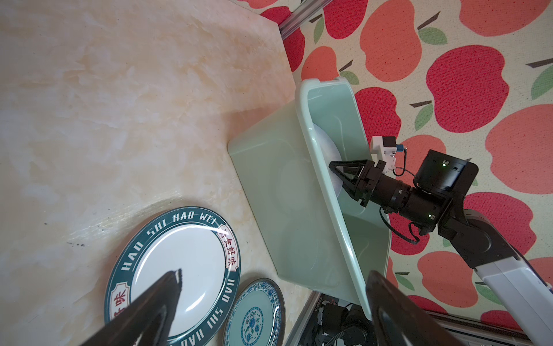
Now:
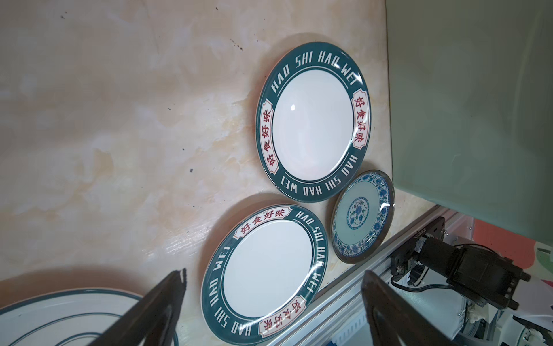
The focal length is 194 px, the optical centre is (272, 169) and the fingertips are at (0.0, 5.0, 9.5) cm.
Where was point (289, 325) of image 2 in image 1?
out of view
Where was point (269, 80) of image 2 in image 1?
[118, 264]
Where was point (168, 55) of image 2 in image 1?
out of view
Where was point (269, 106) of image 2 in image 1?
[122, 287]
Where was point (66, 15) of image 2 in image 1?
out of view
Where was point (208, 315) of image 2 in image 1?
out of view
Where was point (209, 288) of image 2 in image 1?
out of view
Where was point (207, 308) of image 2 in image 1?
out of view
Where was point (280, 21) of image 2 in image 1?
[128, 203]
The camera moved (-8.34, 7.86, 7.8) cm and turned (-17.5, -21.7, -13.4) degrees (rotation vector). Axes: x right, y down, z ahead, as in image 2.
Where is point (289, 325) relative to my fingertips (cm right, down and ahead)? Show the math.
Match in image 1: out of view, so can't triangulate
Depth by eye: about 29.7 cm
Right of the camera: about 2.6 cm
Down from the camera: about 22.4 cm
From the fingertips = (right, down, depth) - fingertips = (2.6, 22.4, 29.7) - (0.0, 5.0, 9.5) = (2.6, 17.4, 20.2) cm
Between the fingers? no
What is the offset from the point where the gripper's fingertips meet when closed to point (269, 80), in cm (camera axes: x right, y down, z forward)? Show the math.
Match in image 1: (118, 264)
Lens distortion: small, but non-square pixels can throw off triangulation
Depth by eye: about 20.0 cm
Right of the camera: about -0.4 cm
Down from the camera: about -8.6 cm
From the fingertips = (right, down, depth) - fingertips = (-0.4, -8.6, 20.0) - (0.0, 5.0, 9.5) = (-0.4, -13.6, 10.5) cm
Between the fingers? no
